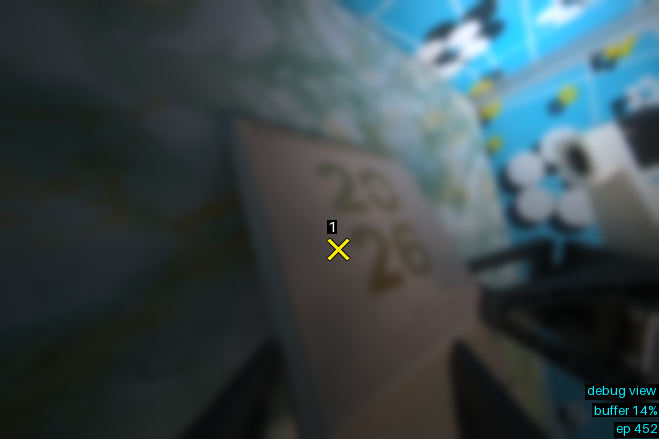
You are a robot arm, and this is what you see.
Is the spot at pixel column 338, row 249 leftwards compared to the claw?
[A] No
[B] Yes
B

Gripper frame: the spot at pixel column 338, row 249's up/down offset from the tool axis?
up: 0.010 m

